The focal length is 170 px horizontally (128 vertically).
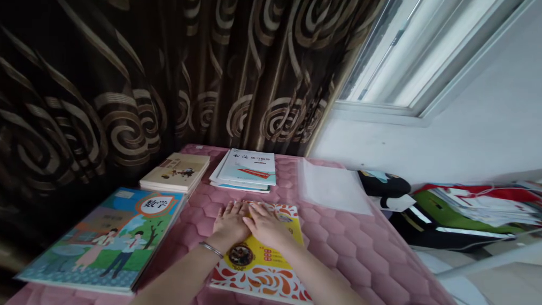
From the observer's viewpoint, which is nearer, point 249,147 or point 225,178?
point 225,178

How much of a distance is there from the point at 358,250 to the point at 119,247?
1.789 ft

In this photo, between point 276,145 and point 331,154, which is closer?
point 276,145

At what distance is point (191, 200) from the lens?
0.490 metres

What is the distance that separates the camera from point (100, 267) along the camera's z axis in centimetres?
22.7

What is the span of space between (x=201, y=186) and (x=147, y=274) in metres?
0.329

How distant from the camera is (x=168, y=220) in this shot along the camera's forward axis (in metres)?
0.352

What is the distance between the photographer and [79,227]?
0.275 meters

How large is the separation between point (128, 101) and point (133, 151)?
0.593 ft

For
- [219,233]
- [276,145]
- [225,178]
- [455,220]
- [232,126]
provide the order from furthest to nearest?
[455,220]
[276,145]
[232,126]
[225,178]
[219,233]

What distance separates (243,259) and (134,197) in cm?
34.8

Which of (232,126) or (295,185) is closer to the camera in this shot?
(295,185)

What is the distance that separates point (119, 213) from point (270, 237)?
0.366 metres

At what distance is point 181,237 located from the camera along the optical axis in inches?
14.24

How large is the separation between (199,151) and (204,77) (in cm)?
42.9

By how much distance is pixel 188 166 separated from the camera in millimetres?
525

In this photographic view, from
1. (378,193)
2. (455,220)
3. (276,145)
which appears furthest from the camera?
(455,220)

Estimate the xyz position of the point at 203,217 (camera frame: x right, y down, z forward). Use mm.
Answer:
(-186, 241, 427)

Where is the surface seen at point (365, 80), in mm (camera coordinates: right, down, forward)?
(668, -698, 1456)

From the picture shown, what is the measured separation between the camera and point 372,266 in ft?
1.376

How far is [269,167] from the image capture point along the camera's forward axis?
0.726 metres

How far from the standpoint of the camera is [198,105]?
0.732m

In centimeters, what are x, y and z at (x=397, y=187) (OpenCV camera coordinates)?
(69.5, 27.2, 111.0)
